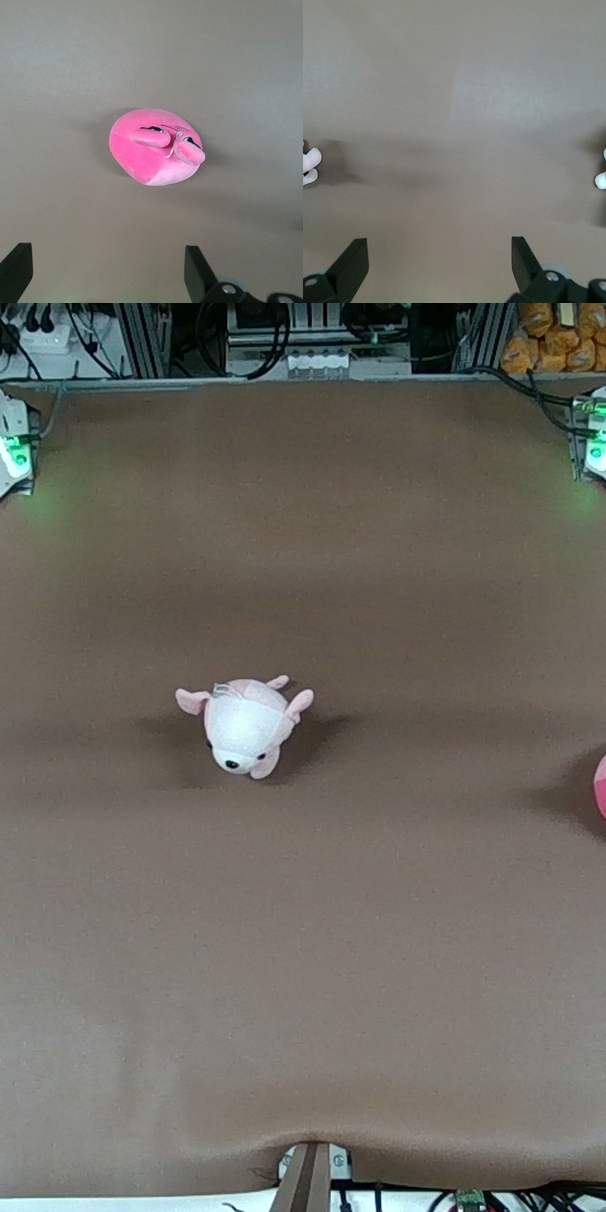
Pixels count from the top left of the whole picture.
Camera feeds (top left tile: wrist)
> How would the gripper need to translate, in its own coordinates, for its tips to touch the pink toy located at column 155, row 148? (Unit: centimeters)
right: 6.2 / up: 6.4 / forward: 27.5
